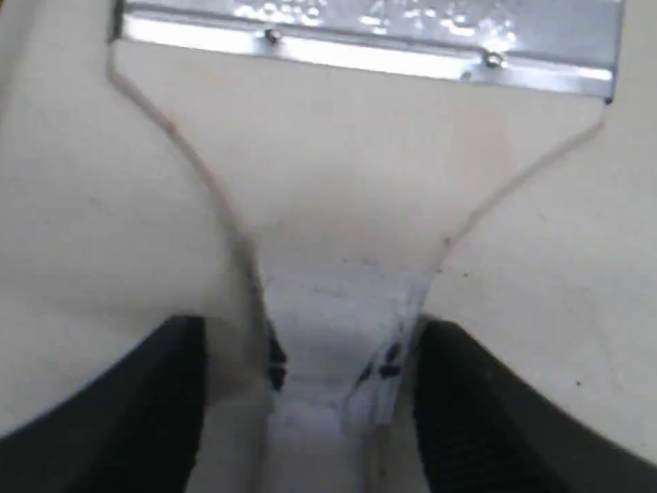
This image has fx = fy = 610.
Q1. How much more must the gripper move forward for its fingers to be level with the silver ferrule at pixel (x=367, y=34)?
A1. That'd be 2.1 cm.

Q2. Report the silver ferrule at pixel (x=367, y=34)'s offset above or below the gripper's aim line in the tool frame.
A2. Jog 6.1 cm up.

Q3. distance left right from fingers to the silver ferrule at pixel (x=367, y=34)?
A3. Just about 1.1 cm right.

